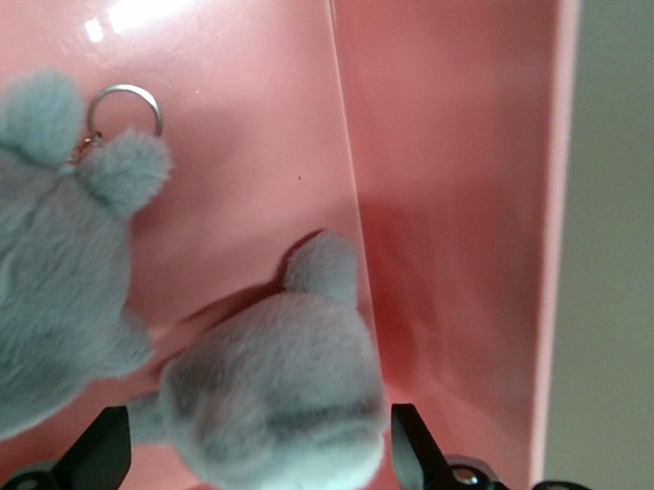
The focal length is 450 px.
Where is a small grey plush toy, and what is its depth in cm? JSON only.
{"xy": [270, 409], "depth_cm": 13.7}
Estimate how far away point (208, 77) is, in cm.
15.7
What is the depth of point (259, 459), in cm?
13.3
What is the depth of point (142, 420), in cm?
17.2
